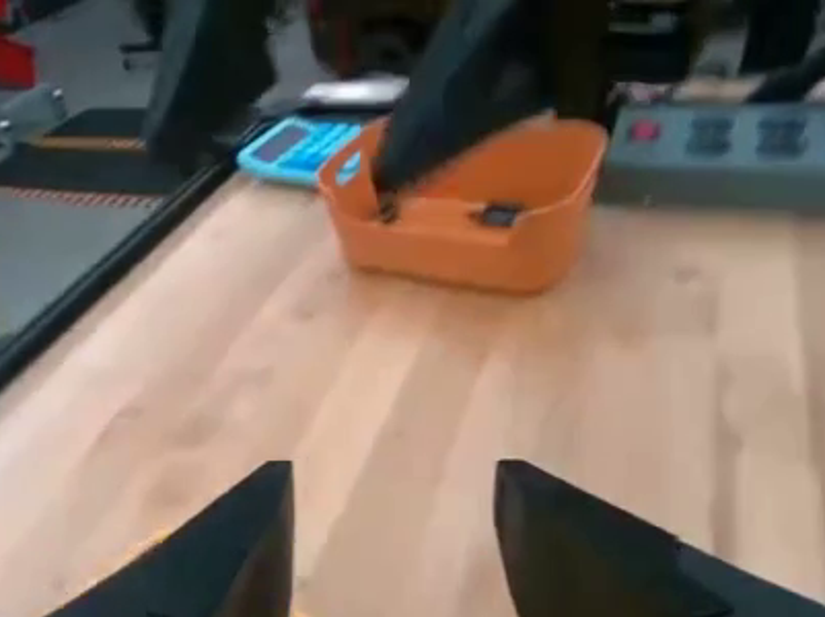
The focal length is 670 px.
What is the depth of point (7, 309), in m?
2.237
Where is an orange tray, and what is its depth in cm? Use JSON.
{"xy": [529, 167], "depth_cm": 54.4}
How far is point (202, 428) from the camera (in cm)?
45.3
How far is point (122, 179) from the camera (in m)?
2.872
